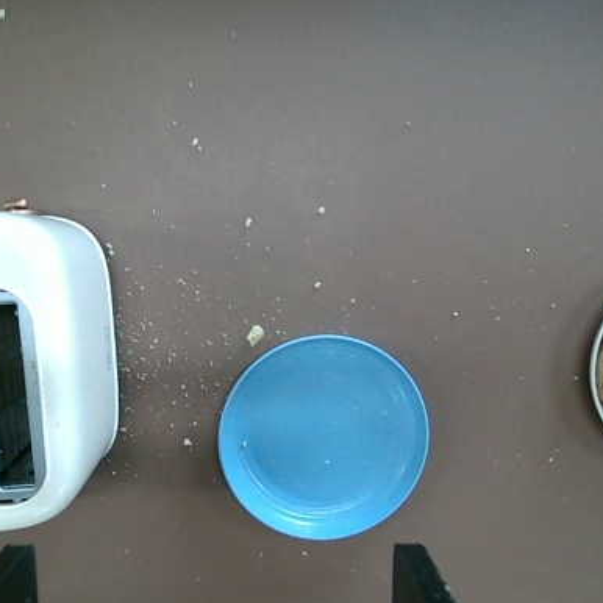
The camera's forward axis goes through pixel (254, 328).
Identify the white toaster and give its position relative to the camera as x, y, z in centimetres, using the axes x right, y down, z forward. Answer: (-12.8, -1.4, 41.6)
